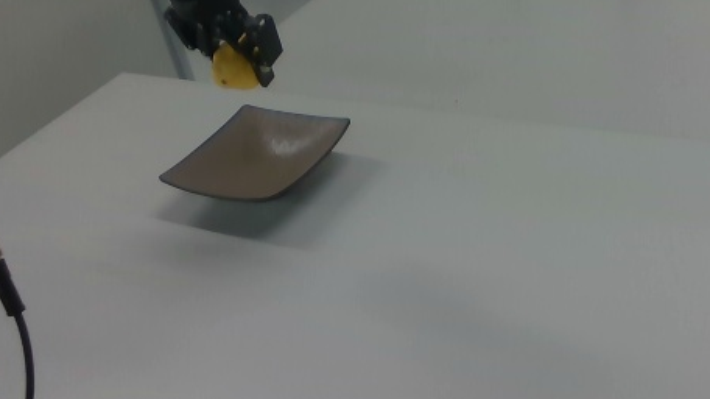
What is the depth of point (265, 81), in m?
1.119
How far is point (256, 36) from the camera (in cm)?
104.8
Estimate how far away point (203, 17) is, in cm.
102.8
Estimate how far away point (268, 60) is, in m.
1.074
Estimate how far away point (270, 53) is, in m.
1.080
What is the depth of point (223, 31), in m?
1.058
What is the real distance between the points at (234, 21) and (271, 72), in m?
0.090
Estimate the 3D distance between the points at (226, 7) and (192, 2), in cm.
3.8
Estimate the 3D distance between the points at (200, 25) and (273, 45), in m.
0.084
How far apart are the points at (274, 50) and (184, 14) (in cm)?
10.9
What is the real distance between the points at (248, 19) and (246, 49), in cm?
4.4
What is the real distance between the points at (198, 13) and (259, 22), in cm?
6.6
